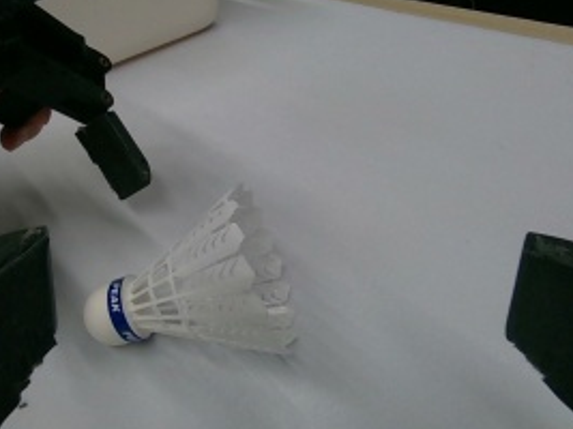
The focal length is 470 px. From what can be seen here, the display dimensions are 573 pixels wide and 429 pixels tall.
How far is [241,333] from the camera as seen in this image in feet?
0.531

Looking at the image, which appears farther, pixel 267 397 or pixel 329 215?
pixel 329 215

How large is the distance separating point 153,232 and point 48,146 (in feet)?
0.424

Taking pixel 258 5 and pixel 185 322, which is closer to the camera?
pixel 185 322

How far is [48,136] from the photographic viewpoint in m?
0.312

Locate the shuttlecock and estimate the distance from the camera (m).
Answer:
(209, 282), 0.153 m

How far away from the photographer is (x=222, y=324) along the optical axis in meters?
0.158

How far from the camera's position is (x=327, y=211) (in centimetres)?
24.4

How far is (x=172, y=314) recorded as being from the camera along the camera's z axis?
6.33 inches

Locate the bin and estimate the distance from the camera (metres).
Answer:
(144,1), 0.380 metres

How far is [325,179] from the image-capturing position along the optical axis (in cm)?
26.5

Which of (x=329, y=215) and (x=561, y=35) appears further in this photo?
(x=561, y=35)

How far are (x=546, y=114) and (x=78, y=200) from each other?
0.290m

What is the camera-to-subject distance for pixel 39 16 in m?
0.194

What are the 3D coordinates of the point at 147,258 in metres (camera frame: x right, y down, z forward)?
(-0.068, 0.021, 0.221)

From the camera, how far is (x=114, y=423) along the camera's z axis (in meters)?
0.160

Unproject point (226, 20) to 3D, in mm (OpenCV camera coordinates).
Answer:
(-62, -200, 472)

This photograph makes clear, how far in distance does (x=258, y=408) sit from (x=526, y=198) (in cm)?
17.1

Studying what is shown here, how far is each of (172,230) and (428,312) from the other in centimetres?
12.6
